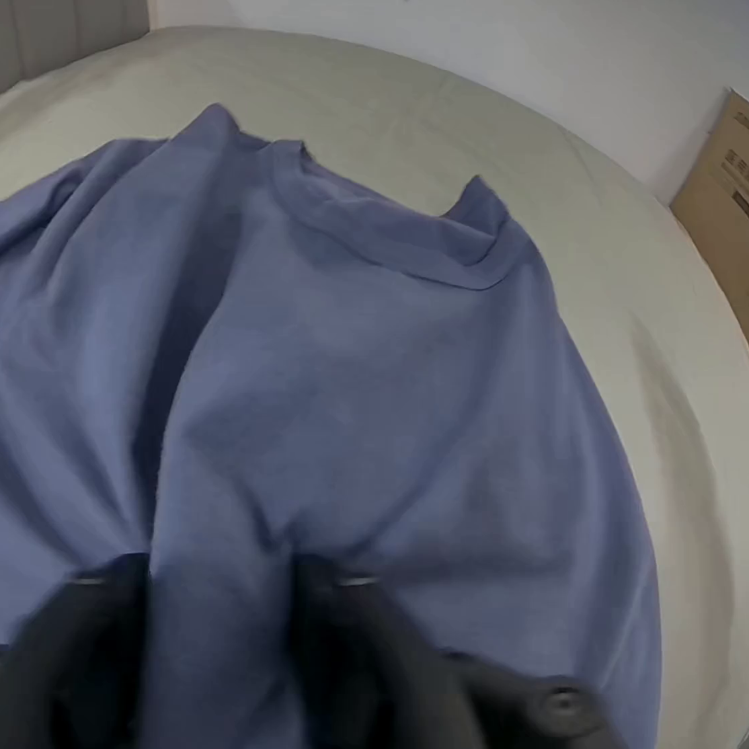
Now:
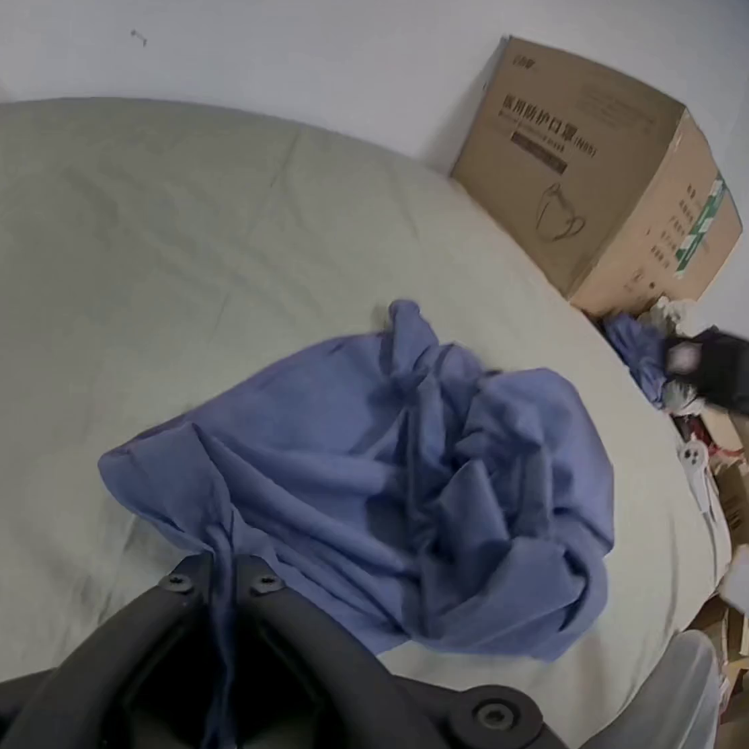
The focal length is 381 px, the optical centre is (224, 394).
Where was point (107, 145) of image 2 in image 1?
[434, 102]
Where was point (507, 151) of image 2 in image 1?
[725, 205]
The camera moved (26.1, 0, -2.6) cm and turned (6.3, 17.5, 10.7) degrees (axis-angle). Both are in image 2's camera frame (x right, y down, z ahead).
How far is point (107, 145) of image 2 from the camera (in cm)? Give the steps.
In image 1: (434, 102)
Lens distortion: too large to triangulate
Estimated depth ≈ 48.7 cm
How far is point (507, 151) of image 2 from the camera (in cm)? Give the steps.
In image 1: (725, 205)
Lens distortion: too large to triangulate
Estimated depth ≈ 65.0 cm
